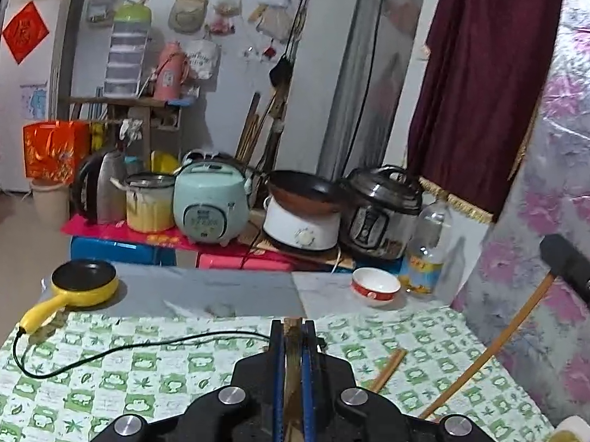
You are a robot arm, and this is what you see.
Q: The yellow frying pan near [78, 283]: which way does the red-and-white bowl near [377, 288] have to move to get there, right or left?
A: left
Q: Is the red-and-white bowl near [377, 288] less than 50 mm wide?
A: no
